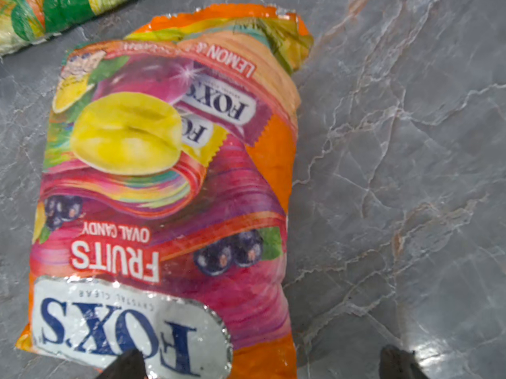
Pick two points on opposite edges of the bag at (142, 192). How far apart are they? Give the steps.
True span: about 9.5 cm
Edges: (42, 178), (286, 213)
Span in the image = sqrt((286 - 42)^2 + (213 - 178)^2) = 246 px
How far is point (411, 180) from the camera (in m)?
0.115
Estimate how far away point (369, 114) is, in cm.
12.0
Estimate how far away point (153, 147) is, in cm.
9.5
